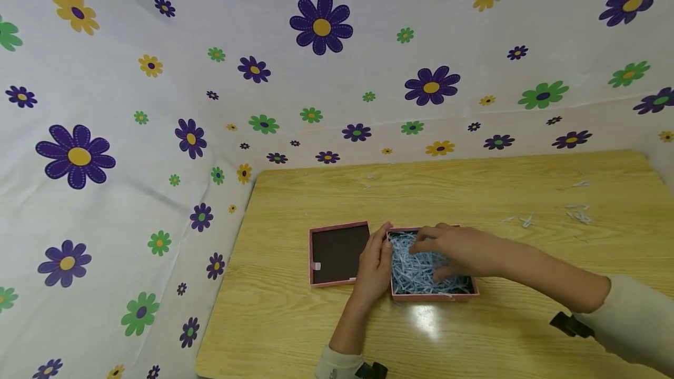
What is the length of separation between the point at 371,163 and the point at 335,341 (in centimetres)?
49.0

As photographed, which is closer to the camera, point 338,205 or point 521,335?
point 521,335

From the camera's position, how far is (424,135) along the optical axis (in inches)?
24.66

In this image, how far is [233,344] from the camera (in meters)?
0.57

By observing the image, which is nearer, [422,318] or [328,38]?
[328,38]

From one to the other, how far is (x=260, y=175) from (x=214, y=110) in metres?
0.29

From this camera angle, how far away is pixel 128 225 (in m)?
0.45

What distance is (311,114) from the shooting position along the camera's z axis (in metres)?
0.59

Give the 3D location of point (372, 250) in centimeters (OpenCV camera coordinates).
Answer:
(6.9, 13.1, 49.5)

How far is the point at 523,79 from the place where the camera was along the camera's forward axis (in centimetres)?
46.5

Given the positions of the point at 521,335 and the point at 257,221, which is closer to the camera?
the point at 521,335

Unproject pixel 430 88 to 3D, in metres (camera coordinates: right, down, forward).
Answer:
(0.181, -0.217, 0.499)

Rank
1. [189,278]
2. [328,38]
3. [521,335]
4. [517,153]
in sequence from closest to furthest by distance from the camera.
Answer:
[328,38] → [521,335] → [189,278] → [517,153]

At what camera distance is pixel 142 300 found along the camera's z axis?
44.3cm

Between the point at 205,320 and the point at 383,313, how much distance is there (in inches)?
16.02

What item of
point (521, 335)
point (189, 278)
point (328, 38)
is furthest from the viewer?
point (189, 278)

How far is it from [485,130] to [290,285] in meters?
0.61

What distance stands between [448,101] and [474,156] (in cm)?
22.2

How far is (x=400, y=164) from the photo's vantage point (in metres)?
0.73

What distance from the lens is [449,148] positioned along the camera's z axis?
0.66 metres

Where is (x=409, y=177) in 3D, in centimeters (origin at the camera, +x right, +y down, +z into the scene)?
(20.1, -3.6, 70.6)

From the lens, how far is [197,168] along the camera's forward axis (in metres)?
0.60

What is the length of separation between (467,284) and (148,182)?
63.0cm
